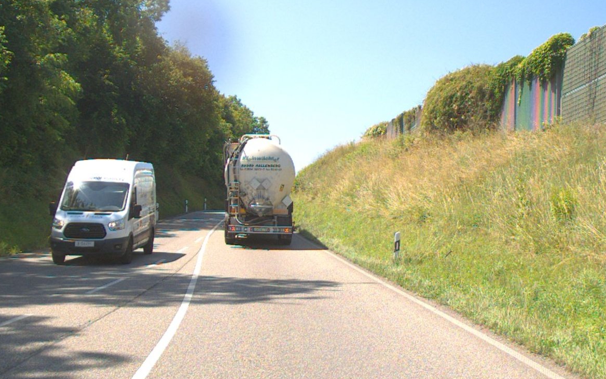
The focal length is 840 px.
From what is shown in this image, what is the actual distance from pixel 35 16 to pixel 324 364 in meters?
26.8

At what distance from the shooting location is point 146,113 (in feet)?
188

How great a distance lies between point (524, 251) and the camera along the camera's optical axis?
1733cm

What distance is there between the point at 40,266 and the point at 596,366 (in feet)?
57.2

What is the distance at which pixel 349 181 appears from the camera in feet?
142

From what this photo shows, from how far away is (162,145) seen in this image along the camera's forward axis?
6497 centimetres

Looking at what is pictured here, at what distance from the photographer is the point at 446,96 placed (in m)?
41.5

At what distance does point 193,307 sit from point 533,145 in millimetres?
15741

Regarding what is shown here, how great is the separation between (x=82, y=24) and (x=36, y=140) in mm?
7526

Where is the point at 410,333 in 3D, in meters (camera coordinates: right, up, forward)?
(1.36, -1.72, 10.45)

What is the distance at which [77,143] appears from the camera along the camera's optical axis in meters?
51.7

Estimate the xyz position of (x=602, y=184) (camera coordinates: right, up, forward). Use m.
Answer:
(6.24, 0.10, 17.20)

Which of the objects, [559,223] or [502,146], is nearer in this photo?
[559,223]

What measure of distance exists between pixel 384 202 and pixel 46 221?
521 inches

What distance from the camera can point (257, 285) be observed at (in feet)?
55.4

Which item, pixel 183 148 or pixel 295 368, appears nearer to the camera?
pixel 295 368

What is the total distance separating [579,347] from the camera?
856 centimetres

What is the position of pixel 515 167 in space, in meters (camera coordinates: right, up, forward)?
(5.91, 0.58, 23.06)

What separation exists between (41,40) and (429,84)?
2262 cm

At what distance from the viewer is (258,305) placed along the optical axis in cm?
1347

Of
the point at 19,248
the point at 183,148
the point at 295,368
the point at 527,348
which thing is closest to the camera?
the point at 295,368

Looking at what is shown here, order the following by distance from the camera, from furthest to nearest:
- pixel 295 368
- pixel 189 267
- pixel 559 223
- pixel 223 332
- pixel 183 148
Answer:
pixel 183 148
pixel 189 267
pixel 559 223
pixel 223 332
pixel 295 368

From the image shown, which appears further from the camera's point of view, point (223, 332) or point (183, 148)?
point (183, 148)
